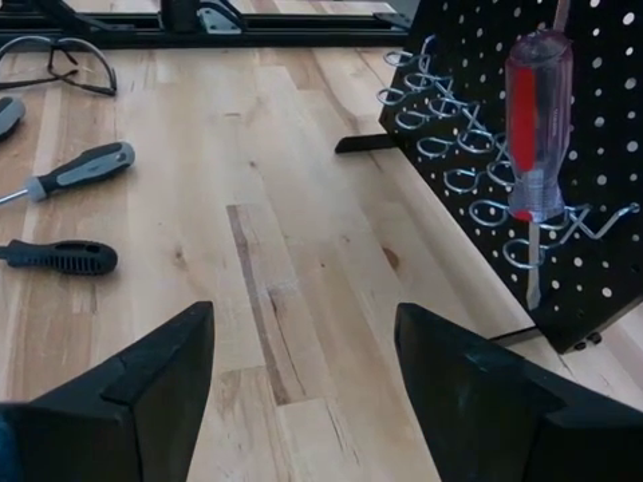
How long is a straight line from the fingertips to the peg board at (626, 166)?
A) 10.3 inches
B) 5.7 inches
A
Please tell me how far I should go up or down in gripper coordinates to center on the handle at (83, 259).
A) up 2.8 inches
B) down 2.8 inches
B
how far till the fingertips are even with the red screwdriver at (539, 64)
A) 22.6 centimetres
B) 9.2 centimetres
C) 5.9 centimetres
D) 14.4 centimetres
D
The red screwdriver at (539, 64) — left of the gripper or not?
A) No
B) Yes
A
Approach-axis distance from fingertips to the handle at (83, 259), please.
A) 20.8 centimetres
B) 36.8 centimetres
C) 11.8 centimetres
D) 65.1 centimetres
A
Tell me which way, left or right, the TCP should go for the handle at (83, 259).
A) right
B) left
B
